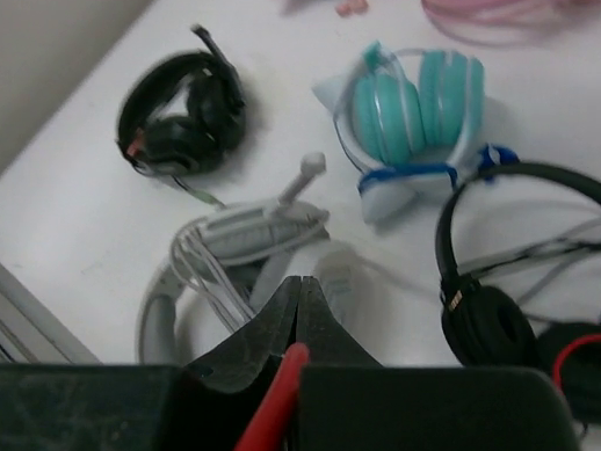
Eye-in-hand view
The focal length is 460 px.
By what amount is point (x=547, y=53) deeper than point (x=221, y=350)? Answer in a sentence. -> Point (x=547, y=53) sits deeper in the scene than point (x=221, y=350), by 0.35 m.
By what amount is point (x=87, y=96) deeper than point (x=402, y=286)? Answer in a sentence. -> Point (x=87, y=96) sits deeper in the scene than point (x=402, y=286), by 0.29 m.
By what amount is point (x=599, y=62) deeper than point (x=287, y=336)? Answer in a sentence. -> Point (x=599, y=62) sits deeper in the scene than point (x=287, y=336), by 0.32 m.
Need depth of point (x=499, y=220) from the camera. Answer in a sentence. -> Point (x=499, y=220) is at a depth of 0.38 m.
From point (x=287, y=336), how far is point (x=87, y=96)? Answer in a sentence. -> The distance from point (x=287, y=336) to point (x=87, y=96) is 0.70 m.
